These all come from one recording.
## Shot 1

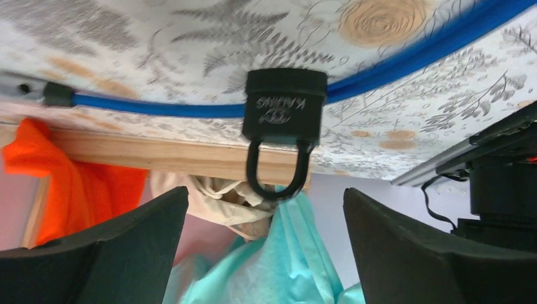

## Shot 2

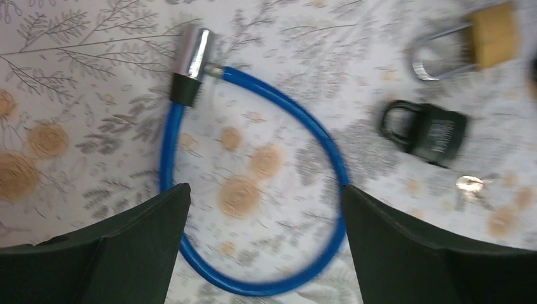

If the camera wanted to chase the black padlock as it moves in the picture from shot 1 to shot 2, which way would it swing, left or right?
Right.
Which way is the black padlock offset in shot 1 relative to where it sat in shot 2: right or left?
Left.
